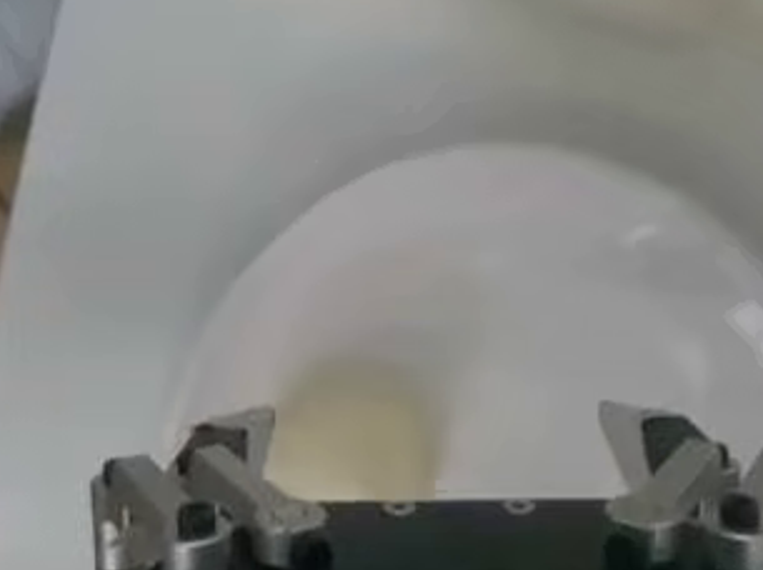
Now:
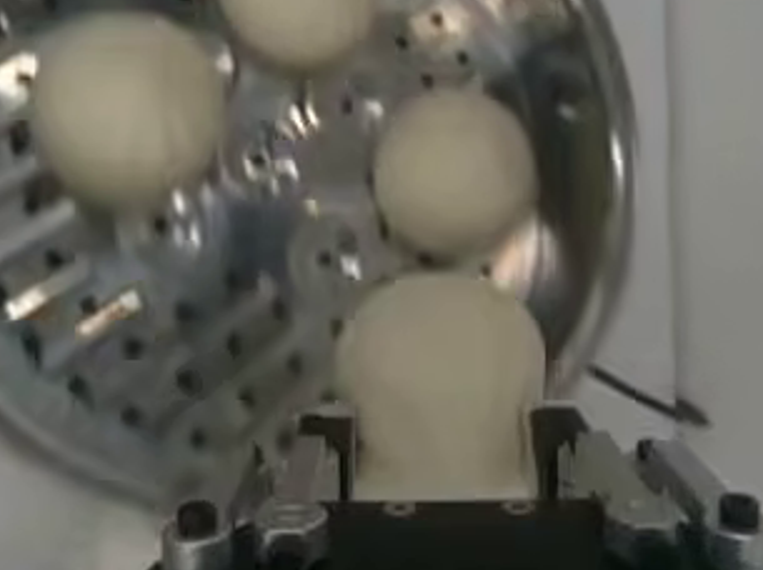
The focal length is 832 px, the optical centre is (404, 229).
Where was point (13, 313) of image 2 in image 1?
out of view
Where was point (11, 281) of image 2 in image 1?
out of view
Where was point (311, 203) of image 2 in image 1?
out of view
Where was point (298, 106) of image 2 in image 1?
out of view
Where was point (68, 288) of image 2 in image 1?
out of view
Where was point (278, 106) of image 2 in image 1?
out of view
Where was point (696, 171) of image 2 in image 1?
out of view
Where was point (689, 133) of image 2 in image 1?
out of view
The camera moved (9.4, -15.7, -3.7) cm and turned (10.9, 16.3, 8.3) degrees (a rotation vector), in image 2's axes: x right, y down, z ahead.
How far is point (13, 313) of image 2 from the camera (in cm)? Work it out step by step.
In image 1: out of view, so can't triangulate
Depth ≈ 32.0 cm
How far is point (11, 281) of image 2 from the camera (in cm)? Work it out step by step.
In image 1: out of view, so can't triangulate
Depth ≈ 32.2 cm
